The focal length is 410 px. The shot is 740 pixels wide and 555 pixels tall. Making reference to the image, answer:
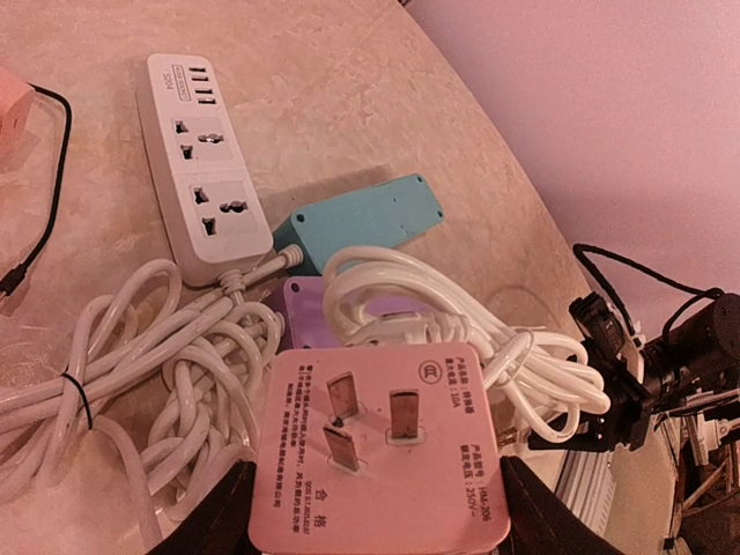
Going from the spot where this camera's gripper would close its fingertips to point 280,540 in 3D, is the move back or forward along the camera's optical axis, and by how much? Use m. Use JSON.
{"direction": "back", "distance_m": 0.018}

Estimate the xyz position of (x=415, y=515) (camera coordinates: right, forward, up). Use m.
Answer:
(0.010, 0.080, -0.052)

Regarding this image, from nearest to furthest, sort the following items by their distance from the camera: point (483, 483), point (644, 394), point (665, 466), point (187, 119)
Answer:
point (483, 483) → point (187, 119) → point (644, 394) → point (665, 466)

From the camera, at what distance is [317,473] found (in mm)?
88

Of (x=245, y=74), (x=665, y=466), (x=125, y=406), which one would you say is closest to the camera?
(x=125, y=406)

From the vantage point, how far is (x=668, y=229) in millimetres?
586

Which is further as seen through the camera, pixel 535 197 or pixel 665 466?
pixel 665 466

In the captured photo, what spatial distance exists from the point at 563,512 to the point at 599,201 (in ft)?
2.33

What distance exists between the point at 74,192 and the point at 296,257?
142mm

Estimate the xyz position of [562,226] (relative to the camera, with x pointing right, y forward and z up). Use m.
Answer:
(0.357, 0.705, 0.098)

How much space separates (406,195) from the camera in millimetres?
332

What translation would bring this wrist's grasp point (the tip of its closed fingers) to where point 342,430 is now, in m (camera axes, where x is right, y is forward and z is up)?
(-0.008, 0.002, 0.013)

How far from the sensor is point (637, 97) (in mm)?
526

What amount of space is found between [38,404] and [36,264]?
0.08 m

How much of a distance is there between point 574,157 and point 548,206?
0.11 m

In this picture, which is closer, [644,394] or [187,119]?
[187,119]

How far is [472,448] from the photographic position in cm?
9.1

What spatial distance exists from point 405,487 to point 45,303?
193mm

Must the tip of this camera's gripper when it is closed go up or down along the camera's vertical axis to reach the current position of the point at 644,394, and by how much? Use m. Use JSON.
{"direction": "down", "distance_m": 0.042}

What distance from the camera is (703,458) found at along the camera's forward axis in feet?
3.31

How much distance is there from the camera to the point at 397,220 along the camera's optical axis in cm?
31.2

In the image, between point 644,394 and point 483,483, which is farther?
point 644,394

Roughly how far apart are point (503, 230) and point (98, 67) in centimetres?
46.5

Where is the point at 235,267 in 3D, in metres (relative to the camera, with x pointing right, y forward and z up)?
(-0.075, 0.217, 0.006)

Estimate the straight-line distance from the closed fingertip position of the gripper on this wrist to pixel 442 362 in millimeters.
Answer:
37

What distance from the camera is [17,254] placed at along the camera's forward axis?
15.7 centimetres

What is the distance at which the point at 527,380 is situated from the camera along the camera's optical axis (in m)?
0.18
